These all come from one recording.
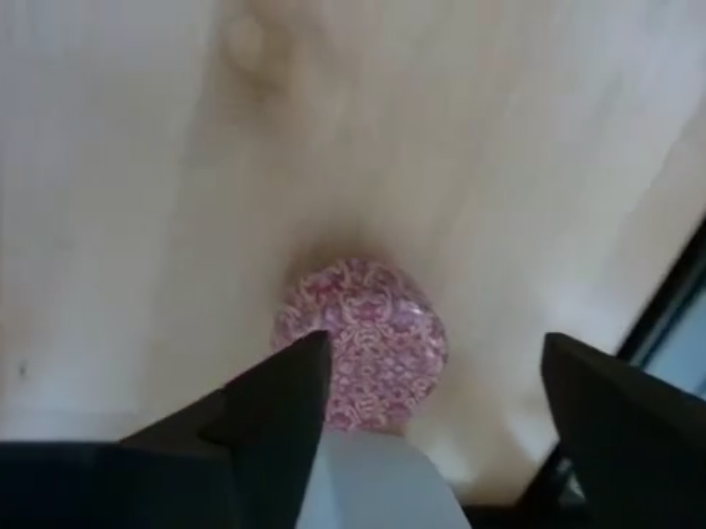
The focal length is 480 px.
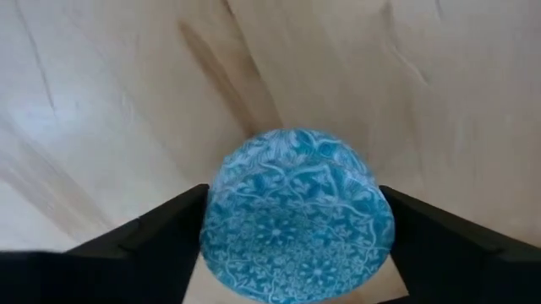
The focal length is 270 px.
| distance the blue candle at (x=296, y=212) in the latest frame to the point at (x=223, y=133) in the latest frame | 4 cm. |
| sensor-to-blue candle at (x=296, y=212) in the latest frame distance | 8 cm. |
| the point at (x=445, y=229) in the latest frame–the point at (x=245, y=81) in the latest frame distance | 7 cm. |
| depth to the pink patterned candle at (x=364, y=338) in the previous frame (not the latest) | 16 cm. |
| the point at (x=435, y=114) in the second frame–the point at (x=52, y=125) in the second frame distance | 14 cm. |
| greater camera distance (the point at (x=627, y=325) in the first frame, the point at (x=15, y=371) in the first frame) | The point at (x=627, y=325) in the first frame. |
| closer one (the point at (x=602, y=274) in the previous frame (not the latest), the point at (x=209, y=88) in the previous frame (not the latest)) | The point at (x=209, y=88) in the previous frame (not the latest). |
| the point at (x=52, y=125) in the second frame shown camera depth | 10 cm. |
